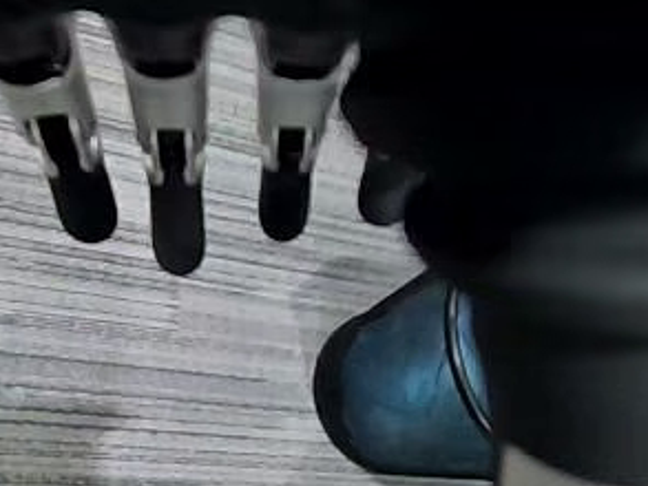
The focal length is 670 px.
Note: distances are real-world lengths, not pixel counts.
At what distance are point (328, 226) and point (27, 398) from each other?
13.73 inches

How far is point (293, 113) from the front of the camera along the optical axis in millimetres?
150

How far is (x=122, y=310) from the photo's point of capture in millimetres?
569

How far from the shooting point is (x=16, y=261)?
0.537m

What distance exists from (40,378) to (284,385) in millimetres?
225

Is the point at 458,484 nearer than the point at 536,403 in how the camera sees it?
No

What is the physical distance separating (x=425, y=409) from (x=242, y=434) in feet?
0.561

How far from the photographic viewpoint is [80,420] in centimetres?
51.8

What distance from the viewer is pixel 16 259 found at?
0.538 m

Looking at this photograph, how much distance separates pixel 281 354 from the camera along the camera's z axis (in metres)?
0.636

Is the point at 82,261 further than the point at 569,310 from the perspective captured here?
Yes

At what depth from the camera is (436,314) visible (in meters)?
0.527

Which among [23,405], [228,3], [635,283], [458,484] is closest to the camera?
[635,283]

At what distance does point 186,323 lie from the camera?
595mm

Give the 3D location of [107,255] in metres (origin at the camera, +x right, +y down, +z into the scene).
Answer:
(-0.192, 0.010, 0.578)

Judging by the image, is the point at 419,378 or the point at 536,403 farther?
the point at 419,378

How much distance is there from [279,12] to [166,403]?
52.6cm

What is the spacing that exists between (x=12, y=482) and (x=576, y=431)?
0.519 metres

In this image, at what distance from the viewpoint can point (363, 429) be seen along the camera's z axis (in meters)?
0.598

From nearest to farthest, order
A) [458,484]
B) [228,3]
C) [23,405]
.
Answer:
[228,3]
[23,405]
[458,484]

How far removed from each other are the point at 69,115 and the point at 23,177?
475 mm

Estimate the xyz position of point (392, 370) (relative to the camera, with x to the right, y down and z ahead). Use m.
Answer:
(0.057, 0.106, 0.555)

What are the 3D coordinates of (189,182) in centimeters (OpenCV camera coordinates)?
(-3.2, -1.4, 16.0)
